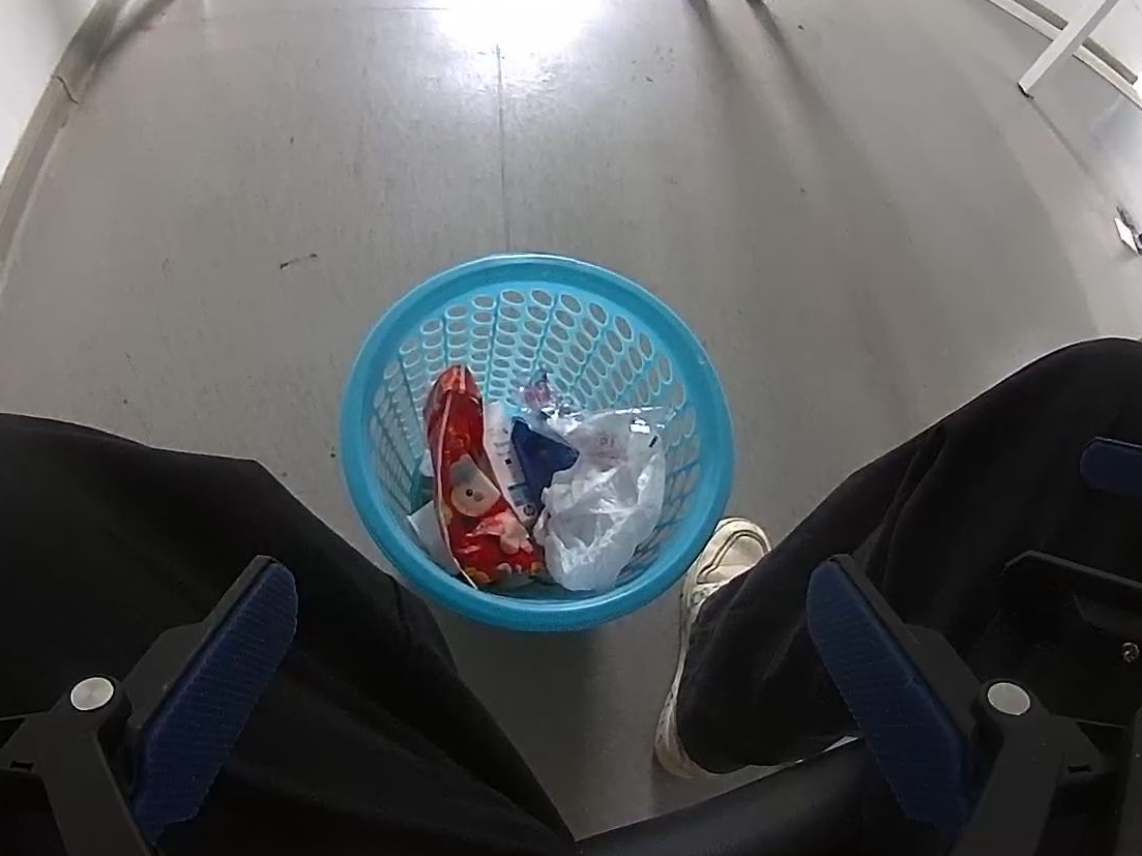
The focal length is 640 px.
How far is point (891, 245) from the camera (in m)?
0.909
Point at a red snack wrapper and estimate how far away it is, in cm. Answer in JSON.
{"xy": [487, 538], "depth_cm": 47.4}
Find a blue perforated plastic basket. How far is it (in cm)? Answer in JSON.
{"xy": [613, 347], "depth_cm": 52.2}
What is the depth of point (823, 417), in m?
0.757
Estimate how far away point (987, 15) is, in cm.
158.4
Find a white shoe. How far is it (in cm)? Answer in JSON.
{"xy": [739, 543], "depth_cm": 60.5}
